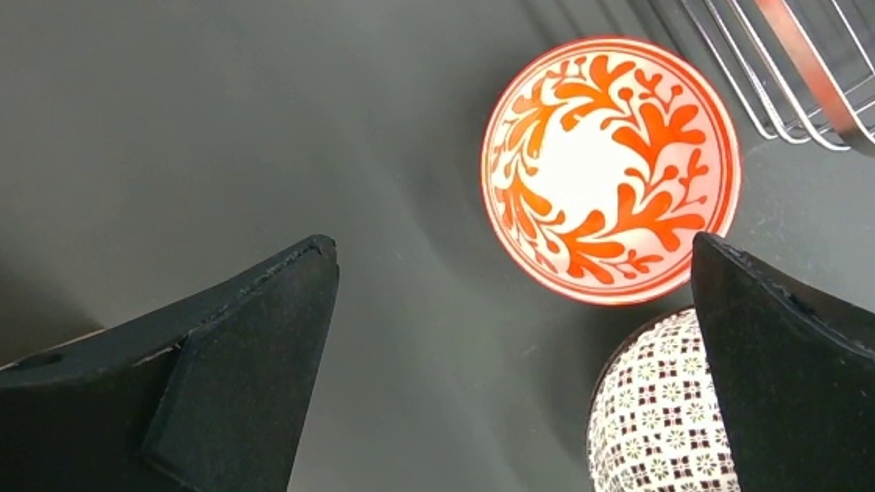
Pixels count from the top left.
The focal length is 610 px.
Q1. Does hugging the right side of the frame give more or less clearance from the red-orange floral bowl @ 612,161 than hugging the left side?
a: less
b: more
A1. a

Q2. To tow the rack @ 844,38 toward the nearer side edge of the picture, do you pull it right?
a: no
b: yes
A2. b

